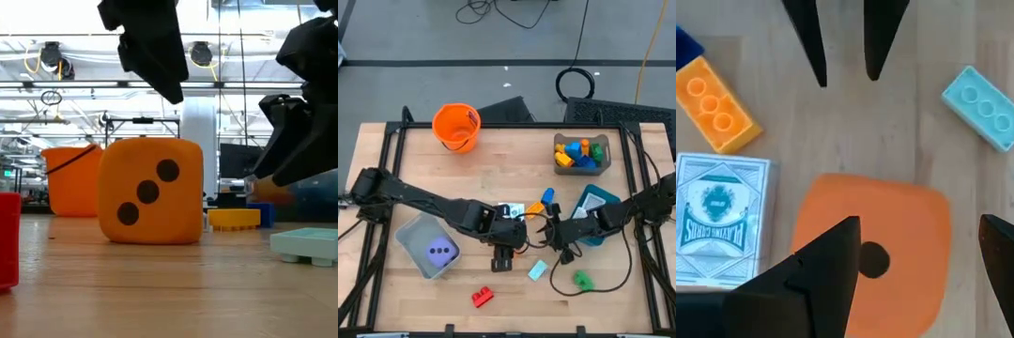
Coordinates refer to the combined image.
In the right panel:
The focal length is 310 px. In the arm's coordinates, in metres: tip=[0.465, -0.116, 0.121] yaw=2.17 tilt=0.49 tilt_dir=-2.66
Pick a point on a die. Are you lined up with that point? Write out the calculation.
Die: pixel (873, 249)
Going straight down, the gripper lands at: (905, 222)
Error right in the picture ≈ -0.016 m
Error up in the picture ≈ -0.013 m
Picture right, in the arm's axes = (cos(yaw), sin(yaw)) = (cos(2.17), sin(2.17)) = (-0.564, 0.826)
Picture up, in the arm's axes = (-sin(yaw), cos(yaw)) = (-0.826, -0.564)
Move = error right · picture right + error up · picture up = -0.016 · (-0.564, 0.826) + (-0.013) · (-0.826, -0.564) = (0.020, -0.006) m
New position = tip + move = (0.465, -0.116) + (0.020, -0.006) = (0.485, -0.122) m
Distance to move = √(0.020² + (-0.006)²) = 0.021 m
Lined up (within 0.02 m)? 0.021 ≥ 0.02, so no
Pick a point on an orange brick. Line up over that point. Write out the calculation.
Orange brick: pixel (713, 103)
Going straight down, the gripper lands at: (905, 222)
Error right in the picture ≈ -0.130 m
Error up in the picture ≈ 0.083 m
Picture right, in the arm's axes = (cos(yaw), sin(yaw)) = (cos(2.17), sin(2.17)) = (-0.564, 0.826)
Picture up, in the arm's axes = (-sin(yaw), cos(yaw)) = (-0.826, -0.564)
Move = error right · picture right + error up · picture up = -0.130 · (-0.564, 0.826) + 0.083 · (-0.826, -0.564) = (0.005, -0.154) m
New position = tip + move = (0.465, -0.116) + (0.005, -0.154) = (0.470, -0.270) m
Distance to move = √(0.005² + (-0.154)²) = 0.154 m
Already lined up (within 0.02 m)? 0.154 ≥ 0.02, so no
